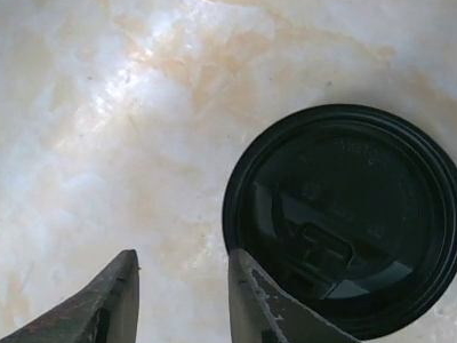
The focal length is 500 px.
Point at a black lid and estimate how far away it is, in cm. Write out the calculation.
Position in the image: (346, 198)
Opposite edges: (254, 141), (451, 279)
Size in pixels = √((451 - 254)² + (279 - 141)²) = 241 px
Physical size ≈ 9.3 cm
Depth = focal length · physical size / size in pixels = 500 · 9.3 / 241 = 19.3 cm
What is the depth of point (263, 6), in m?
0.22
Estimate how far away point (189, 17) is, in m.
0.23
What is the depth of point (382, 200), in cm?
19.9
